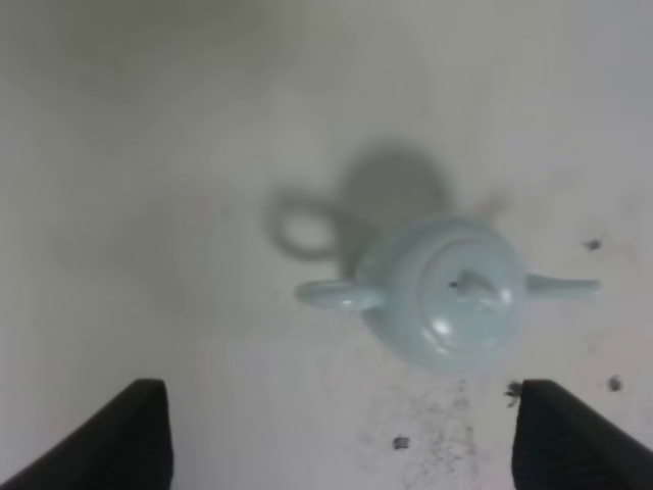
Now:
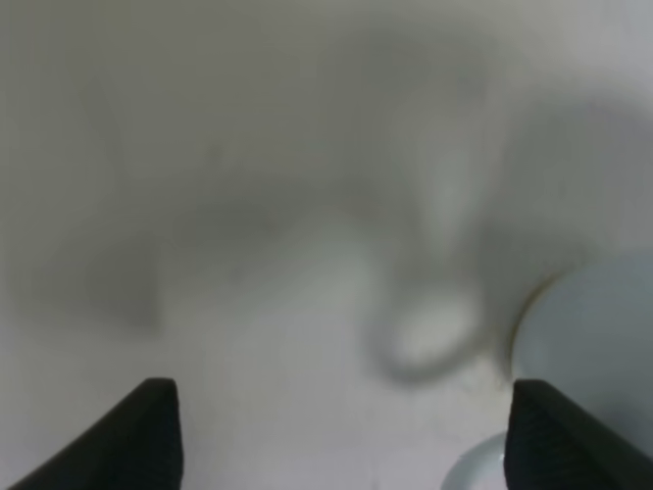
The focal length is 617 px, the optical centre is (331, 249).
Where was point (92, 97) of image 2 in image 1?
[137, 144]
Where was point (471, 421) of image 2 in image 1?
[334, 334]
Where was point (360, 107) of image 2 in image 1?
[272, 157]
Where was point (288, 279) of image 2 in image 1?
[231, 244]
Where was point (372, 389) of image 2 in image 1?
[277, 310]
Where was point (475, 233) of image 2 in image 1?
[335, 227]
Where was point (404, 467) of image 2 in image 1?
[295, 358]
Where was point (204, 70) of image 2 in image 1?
[193, 135]
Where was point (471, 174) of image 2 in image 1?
[332, 195]
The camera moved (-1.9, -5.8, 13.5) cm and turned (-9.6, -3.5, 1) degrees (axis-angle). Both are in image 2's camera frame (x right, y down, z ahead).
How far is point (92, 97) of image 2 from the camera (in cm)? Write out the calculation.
Same point in image 1: (137, 144)
Lens distortion: small
Without the rotation = (137, 144) rotated by (9.6, 3.5, -1) degrees = (168, 40)
Shift in x = 168 - 92 = 76 px
Pixels from centre = 168 - 331 = -163 px
Depth = (focal length * move right - pixels from centre * move ahead) / shift = (617 * (-1.9) - (-163) * 13.5) / 76 = (-1172.3 - (-2200.5)) / 76 = 1028.2 / 76 = 13.5 cm
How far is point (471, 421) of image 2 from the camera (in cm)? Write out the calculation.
Same point in image 1: (334, 334)
Lens distortion: small
Without the rotation = (334, 334) rotated by (9.6, 3.5, -1) degrees = (372, 230)
Shift in y = 230 - 421 = -191 px
Pixels from centre = 230 - 249 = -19 px
Depth = (focal length * move down - pixels from centre * move ahead) / shift = (617 * (-5.8) - (-19) * 13.5) / (-191) = (-3578.6 - (-256.5)) / (-191) = -3322.1 / (-191) = 17.4 cm
